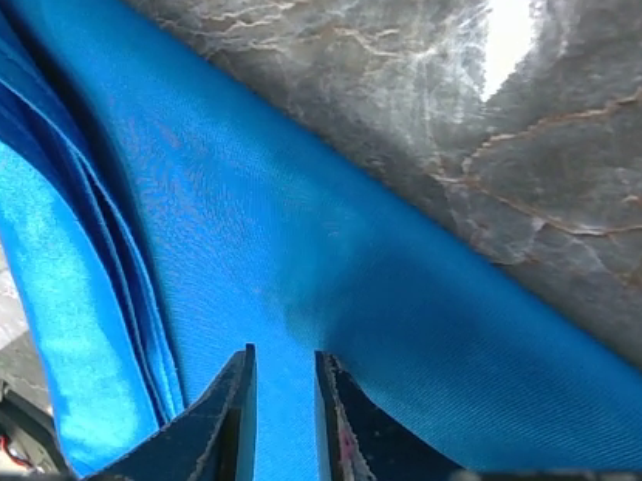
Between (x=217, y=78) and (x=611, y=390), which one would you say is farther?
(x=217, y=78)

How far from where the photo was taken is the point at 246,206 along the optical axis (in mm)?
130

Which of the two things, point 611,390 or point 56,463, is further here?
point 56,463

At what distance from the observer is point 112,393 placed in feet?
0.742

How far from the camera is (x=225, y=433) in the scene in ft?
0.329

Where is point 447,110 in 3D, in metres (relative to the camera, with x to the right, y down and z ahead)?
(0.020, -0.021, 0.099)

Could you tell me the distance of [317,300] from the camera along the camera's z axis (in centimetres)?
13.2

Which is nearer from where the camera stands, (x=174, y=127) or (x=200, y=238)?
(x=174, y=127)

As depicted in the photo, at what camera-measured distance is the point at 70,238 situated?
0.589ft

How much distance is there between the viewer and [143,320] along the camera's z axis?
0.188 meters

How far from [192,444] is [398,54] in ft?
0.225

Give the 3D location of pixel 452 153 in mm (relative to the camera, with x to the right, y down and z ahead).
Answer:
(22, -14, 102)

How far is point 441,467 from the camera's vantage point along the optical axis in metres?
0.080

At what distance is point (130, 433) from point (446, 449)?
0.156 metres

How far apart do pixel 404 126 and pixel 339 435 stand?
0.054m

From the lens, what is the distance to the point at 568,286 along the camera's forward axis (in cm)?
10.3

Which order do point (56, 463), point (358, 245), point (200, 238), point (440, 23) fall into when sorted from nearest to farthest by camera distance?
point (440, 23) → point (358, 245) → point (200, 238) → point (56, 463)

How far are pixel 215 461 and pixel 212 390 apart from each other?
27 millimetres

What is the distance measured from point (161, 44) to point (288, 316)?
66mm

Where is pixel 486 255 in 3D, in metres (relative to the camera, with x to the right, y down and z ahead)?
(0.029, 0.003, 0.109)

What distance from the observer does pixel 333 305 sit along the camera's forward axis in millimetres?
130

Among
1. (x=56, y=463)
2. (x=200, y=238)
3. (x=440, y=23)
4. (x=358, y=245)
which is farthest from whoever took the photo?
(x=56, y=463)

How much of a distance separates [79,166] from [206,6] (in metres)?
0.060
